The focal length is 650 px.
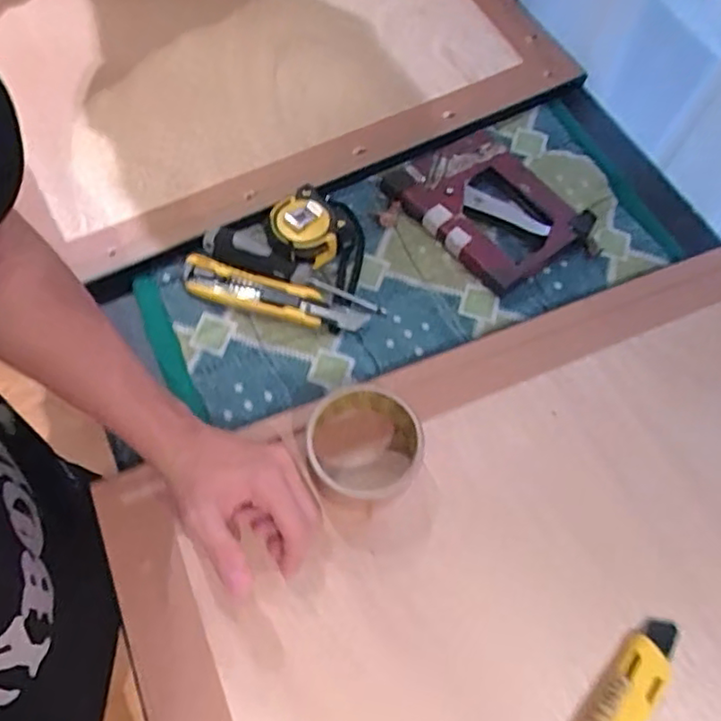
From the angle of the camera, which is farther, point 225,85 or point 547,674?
point 225,85

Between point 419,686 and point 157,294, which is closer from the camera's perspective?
point 419,686

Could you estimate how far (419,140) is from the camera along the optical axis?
2.134 ft

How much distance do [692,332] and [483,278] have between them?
187 mm

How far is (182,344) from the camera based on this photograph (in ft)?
1.808

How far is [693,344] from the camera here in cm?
56.1

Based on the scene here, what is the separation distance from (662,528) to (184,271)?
445 mm

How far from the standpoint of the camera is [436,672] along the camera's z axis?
447 millimetres

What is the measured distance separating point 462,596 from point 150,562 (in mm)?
227

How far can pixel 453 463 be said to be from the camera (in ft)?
1.642

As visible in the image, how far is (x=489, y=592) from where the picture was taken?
47.1 cm

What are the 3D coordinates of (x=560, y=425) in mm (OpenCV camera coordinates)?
(162, 53, 524)

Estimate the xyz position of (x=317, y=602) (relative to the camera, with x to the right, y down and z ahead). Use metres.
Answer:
(-0.031, 0.171, 0.457)

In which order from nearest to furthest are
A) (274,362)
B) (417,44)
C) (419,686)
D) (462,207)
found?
(419,686)
(274,362)
(462,207)
(417,44)

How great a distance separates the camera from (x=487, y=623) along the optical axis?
46.2 centimetres

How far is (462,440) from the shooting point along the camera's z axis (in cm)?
51.0

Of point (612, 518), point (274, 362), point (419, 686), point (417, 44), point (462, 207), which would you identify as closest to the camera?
point (419, 686)

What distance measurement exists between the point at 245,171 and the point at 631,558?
18.79 inches

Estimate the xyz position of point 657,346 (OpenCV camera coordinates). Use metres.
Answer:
(0.257, -0.012, 0.559)

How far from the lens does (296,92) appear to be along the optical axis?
0.651m

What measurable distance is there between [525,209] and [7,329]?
0.452 m

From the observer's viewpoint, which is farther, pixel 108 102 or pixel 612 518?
pixel 108 102

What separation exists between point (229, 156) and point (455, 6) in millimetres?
309
